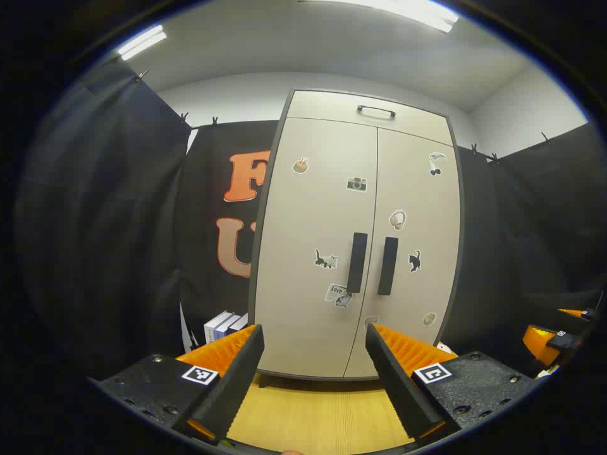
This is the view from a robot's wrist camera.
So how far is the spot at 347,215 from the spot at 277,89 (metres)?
1.683m
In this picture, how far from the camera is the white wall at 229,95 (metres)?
1.393m
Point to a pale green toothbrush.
no pale green toothbrush in this image
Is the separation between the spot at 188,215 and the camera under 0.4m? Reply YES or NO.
NO
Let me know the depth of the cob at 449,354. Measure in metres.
not in the image
